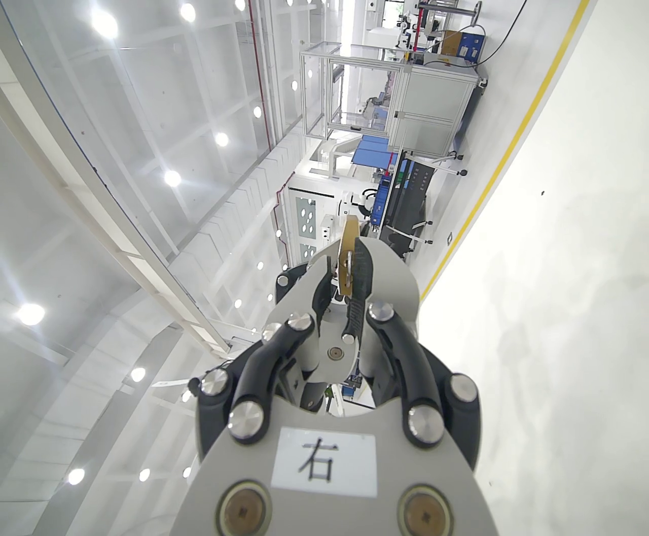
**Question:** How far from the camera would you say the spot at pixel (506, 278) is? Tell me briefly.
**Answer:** Maybe 28.4cm.

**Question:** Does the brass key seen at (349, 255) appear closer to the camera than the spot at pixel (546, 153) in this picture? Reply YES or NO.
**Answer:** YES

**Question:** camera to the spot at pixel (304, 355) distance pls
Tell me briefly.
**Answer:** I'd estimate 9.0cm.

